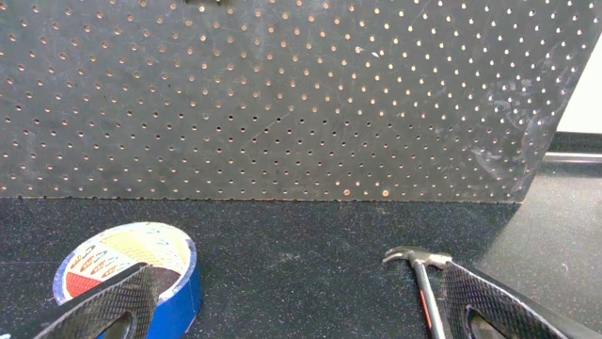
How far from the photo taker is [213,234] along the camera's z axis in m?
0.319

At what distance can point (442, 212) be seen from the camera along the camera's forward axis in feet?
1.271

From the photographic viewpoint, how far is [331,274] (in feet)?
0.941

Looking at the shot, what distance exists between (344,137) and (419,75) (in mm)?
102

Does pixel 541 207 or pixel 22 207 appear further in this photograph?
pixel 541 207

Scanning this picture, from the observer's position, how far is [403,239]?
0.337m

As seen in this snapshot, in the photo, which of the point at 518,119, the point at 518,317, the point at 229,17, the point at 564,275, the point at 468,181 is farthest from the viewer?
the point at 468,181

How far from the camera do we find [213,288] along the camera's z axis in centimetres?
26.2

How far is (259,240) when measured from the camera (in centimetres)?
31.6

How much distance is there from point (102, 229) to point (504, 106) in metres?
0.457

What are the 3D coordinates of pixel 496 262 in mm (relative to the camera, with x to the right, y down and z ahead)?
(205, 94, 319)

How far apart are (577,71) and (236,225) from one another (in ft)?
1.335

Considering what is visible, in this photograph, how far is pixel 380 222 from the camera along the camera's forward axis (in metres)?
0.358

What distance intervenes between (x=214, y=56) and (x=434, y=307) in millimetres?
301

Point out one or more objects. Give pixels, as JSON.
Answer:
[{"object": "tape roll", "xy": [127, 264]}]

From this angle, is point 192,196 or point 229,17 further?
point 192,196

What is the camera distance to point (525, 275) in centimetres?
30.7

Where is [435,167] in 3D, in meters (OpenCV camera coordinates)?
(0.167, -0.007, 0.379)
